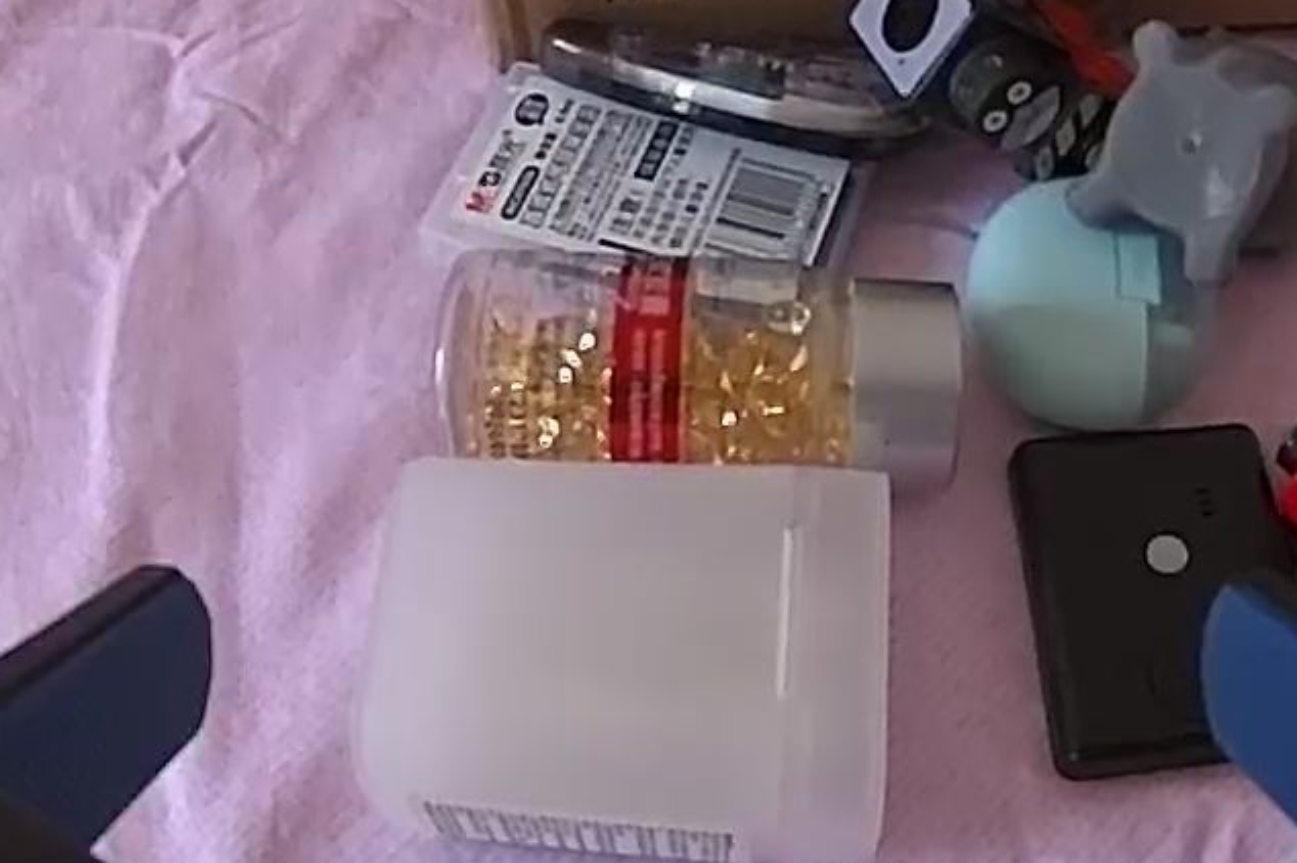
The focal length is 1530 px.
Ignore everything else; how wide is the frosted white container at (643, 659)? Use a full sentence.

The frosted white container at (643, 659) is approximately 8.1 centimetres in width.

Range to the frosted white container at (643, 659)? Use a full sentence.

The frosted white container at (643, 659) appears at a camera distance of 22.7 centimetres.

